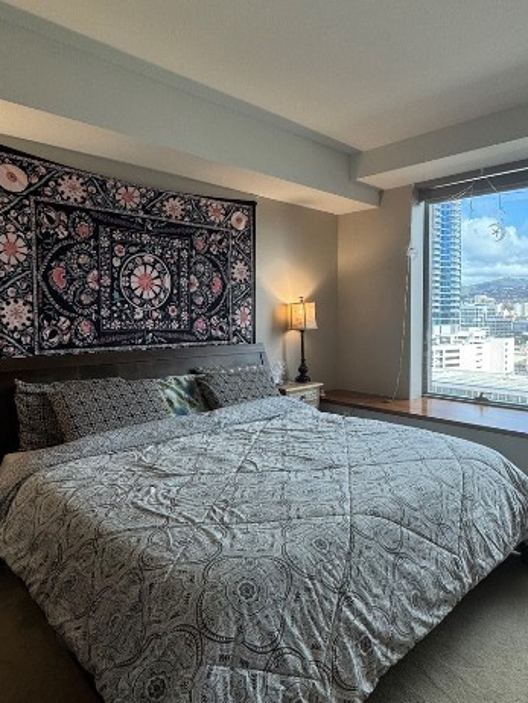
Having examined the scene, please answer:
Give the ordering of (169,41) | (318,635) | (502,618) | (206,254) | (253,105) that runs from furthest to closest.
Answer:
(206,254)
(253,105)
(169,41)
(502,618)
(318,635)

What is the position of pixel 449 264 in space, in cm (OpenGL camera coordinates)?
(166, 78, -387)

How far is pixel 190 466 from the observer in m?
2.10

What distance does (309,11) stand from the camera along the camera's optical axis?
77.1 inches

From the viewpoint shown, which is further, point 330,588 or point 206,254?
point 206,254

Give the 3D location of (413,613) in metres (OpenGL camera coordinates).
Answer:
(0.51, -0.87, -1.52)

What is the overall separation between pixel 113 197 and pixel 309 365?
222 centimetres

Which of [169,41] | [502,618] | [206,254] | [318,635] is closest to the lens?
[318,635]

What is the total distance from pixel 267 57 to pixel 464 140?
59.6 inches

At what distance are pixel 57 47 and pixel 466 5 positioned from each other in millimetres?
1949

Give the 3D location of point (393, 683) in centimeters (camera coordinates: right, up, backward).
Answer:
(48, -119, -165)

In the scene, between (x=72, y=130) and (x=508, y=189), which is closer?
(x=72, y=130)

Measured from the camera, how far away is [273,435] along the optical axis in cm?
253

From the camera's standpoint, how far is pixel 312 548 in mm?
1407

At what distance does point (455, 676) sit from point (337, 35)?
2768 mm

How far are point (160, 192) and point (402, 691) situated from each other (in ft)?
10.1

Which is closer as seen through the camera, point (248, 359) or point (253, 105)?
point (253, 105)

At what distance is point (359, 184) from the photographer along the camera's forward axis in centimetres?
383

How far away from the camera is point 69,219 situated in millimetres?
2941

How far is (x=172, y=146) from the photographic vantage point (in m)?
2.76

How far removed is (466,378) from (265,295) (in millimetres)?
1881

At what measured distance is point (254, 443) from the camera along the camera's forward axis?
2.41 m

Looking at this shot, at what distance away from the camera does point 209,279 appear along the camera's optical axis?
3.53m
